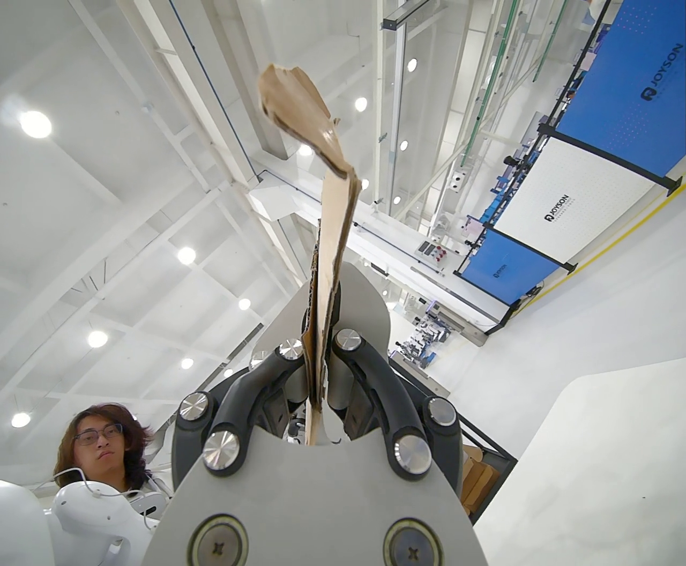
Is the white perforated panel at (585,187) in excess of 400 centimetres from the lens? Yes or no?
No.
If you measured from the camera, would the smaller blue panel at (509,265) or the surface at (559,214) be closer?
The surface at (559,214).
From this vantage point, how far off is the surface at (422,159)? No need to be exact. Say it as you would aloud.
Five hundred seventy-two centimetres.
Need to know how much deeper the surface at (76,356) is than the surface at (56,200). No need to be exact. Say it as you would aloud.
Eighty-nine centimetres.
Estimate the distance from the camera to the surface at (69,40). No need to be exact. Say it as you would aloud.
One hundred seventy-two centimetres.
